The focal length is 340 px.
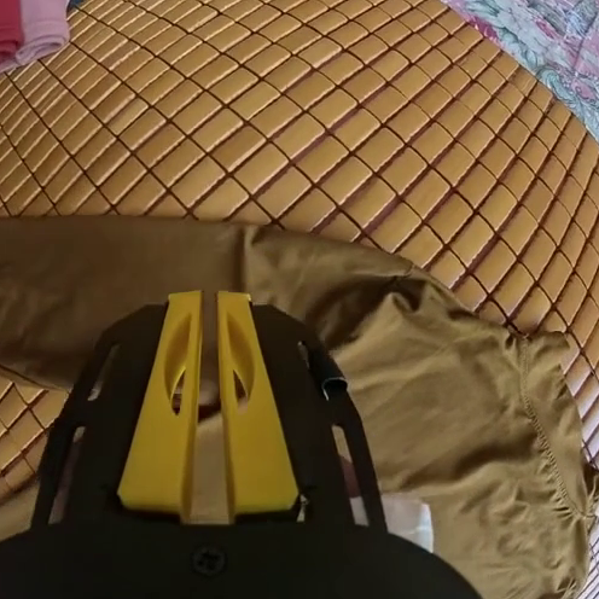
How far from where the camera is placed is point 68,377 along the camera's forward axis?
0.616ft

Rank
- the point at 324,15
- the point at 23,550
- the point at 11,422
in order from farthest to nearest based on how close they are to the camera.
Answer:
the point at 324,15 → the point at 11,422 → the point at 23,550

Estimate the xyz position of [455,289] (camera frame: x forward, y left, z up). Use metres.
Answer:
(0.215, -0.103, 0.006)

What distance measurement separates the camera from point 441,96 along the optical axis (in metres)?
0.23

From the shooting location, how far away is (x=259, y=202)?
0.21 m

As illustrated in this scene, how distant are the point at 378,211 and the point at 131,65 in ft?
0.76

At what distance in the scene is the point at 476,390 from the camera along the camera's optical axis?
8.19 inches

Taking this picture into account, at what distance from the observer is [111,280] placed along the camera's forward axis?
0.651 ft

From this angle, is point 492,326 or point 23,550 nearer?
point 23,550

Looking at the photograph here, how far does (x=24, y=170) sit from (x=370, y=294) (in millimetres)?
283

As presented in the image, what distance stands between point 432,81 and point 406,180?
0.10 metres

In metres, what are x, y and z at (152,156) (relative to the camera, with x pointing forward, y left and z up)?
(0.208, 0.099, 0.102)

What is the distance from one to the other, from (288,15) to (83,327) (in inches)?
11.87

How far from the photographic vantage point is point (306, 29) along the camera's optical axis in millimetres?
230

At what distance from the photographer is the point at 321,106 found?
0.726 ft

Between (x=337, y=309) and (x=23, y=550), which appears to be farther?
(x=337, y=309)

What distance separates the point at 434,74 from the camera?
235mm

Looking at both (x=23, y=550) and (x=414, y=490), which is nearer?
(x=23, y=550)

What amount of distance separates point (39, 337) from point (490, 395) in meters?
0.31

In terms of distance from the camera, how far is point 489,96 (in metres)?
0.24

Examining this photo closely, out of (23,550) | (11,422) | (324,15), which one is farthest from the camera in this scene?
(324,15)

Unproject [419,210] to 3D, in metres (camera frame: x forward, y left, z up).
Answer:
(0.218, -0.081, 0.057)

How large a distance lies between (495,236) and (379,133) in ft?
0.35
